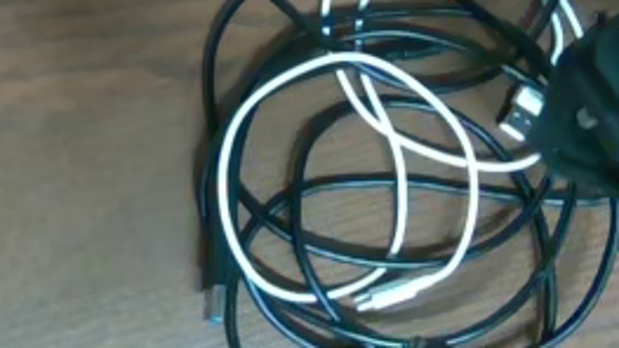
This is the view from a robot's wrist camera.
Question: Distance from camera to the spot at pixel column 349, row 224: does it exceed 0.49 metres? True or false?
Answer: false

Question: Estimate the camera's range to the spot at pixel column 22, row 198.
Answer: In camera coordinates, the spot at pixel column 22, row 198 has a depth of 0.305 metres.

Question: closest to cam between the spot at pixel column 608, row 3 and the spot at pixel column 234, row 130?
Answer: From the camera's viewpoint, the closer of the spot at pixel column 608, row 3 and the spot at pixel column 234, row 130 is the spot at pixel column 234, row 130.

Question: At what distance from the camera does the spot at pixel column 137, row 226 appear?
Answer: In camera coordinates, the spot at pixel column 137, row 226 has a depth of 0.314 metres.

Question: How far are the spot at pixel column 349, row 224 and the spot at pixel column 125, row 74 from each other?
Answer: The spot at pixel column 349, row 224 and the spot at pixel column 125, row 74 are 0.115 metres apart.

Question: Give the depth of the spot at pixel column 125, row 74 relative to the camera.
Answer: The scene depth at the spot at pixel column 125, row 74 is 0.323 metres.

